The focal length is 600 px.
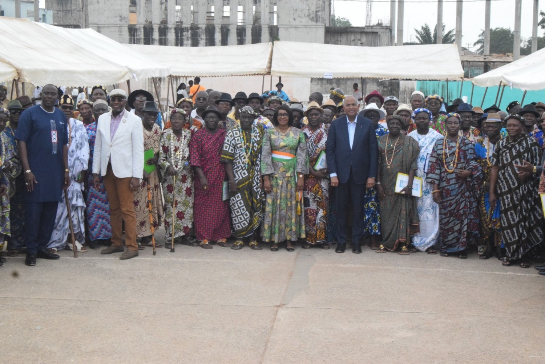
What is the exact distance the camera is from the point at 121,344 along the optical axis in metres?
4.64

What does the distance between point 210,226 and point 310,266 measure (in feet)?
5.45

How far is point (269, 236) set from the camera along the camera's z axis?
7.89 meters

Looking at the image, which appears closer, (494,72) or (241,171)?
(241,171)

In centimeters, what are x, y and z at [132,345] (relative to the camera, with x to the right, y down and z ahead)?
(-108, 126, 461)

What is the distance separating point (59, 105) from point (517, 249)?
615 cm

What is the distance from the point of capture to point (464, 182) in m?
7.59

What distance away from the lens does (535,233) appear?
7.12 meters

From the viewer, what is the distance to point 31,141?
6.90 m

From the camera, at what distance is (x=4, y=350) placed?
14.8 ft

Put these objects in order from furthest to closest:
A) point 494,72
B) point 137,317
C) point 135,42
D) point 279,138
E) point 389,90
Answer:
point 135,42, point 389,90, point 494,72, point 279,138, point 137,317

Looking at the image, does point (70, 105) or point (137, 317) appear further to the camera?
point (70, 105)

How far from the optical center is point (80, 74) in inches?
361

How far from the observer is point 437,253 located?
782 cm

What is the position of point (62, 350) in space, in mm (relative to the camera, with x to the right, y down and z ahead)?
(-1579, 1264, 4516)

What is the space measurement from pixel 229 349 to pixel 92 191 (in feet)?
13.2

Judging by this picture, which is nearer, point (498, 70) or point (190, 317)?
point (190, 317)

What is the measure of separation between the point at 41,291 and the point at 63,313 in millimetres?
785

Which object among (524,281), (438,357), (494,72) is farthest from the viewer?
(494,72)

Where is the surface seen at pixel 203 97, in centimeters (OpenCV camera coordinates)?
(-111, -136, 964)

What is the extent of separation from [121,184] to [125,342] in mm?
2952

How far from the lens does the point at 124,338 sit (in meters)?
4.76

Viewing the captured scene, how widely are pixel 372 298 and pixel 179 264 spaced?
2427 millimetres
